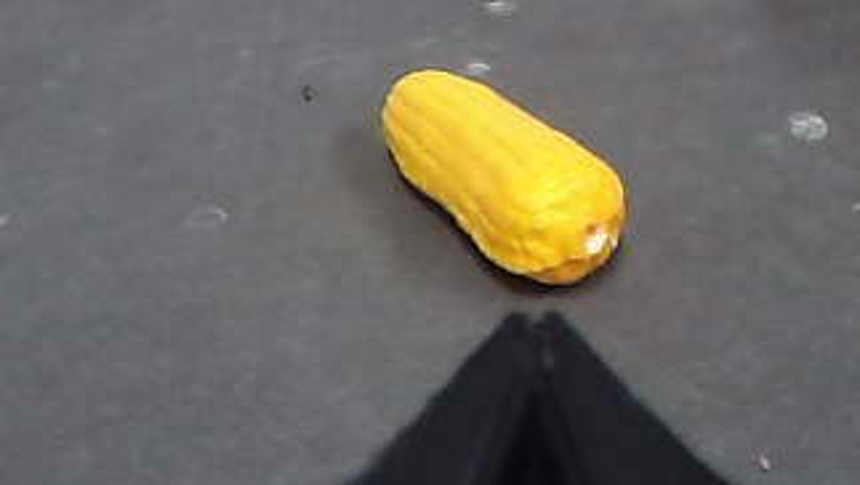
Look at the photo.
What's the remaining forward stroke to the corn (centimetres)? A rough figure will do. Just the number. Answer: 25
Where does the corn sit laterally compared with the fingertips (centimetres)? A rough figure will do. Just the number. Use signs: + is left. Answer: 1
